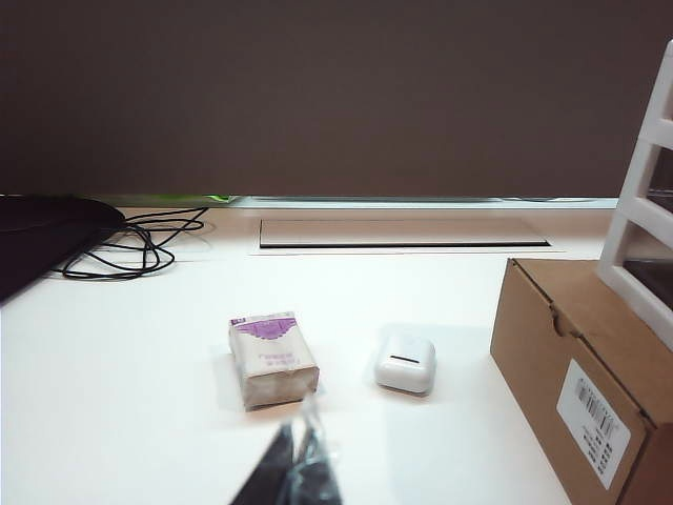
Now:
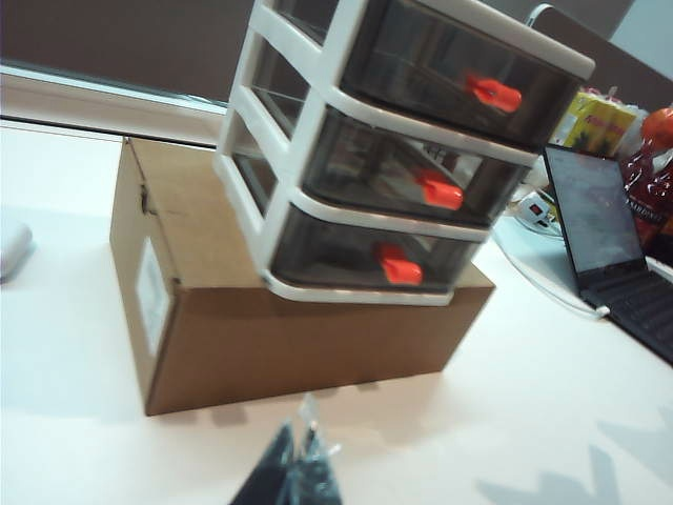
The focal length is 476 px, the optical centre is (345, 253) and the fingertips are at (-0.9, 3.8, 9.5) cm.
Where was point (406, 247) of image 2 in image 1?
out of view
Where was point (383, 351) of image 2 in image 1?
out of view
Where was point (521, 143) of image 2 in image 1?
out of view
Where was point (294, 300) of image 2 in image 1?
out of view
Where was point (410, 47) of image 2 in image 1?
out of view
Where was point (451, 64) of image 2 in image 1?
out of view
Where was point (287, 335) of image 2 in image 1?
out of view
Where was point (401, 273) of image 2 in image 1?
out of view
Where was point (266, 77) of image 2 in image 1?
[666, 183]
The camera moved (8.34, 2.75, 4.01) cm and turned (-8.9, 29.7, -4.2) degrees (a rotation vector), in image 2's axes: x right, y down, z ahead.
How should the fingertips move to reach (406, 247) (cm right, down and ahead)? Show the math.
Match in image 1: out of view, so can't triangulate
Estimated depth ≈ 27.8 cm
Right of the camera = (x - centre x) × depth / focal length = (406 - 345) × 27.8 / 476 = 3.6 cm
Down from the camera = (y - centre y) × depth / focal length = (247 - 253) × 27.8 / 476 = -0.4 cm
From the fingertips = (right, down, depth) - fingertips = (3.6, -0.4, 27.8) - (-0.9, 3.8, 9.5) = (4.5, -4.2, 18.3) cm
Would the fingertips close on that exact spot? no
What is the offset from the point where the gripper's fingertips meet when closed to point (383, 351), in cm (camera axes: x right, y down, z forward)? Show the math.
Match in image 1: out of view, so can't triangulate
Estimated depth ≈ 33.4 cm
Right of the camera = (x - centre x) × depth / focal length = (383 - 345) × 33.4 / 476 = 2.7 cm
Down from the camera = (y - centre y) × depth / focal length = (351 - 253) × 33.4 / 476 = 6.9 cm
From the fingertips = (right, down, depth) - fingertips = (2.7, 6.9, 33.4) - (-0.9, 3.8, 9.5) = (3.6, 3.1, 23.9) cm
Would the fingertips close on that exact spot? no
